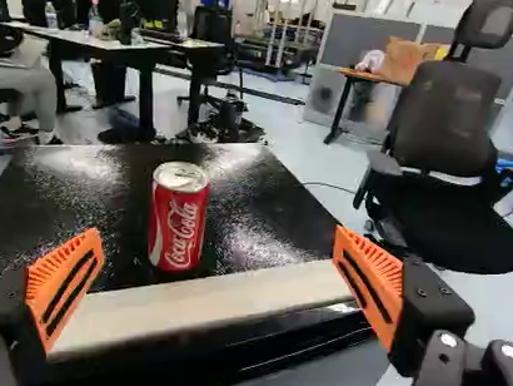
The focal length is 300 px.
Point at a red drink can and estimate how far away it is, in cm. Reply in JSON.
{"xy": [178, 221], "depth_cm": 29.0}
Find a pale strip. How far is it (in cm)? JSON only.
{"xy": [219, 310], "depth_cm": 28.1}
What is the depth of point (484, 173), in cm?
127.9
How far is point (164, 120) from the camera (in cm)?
310.1
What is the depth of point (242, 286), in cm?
30.9
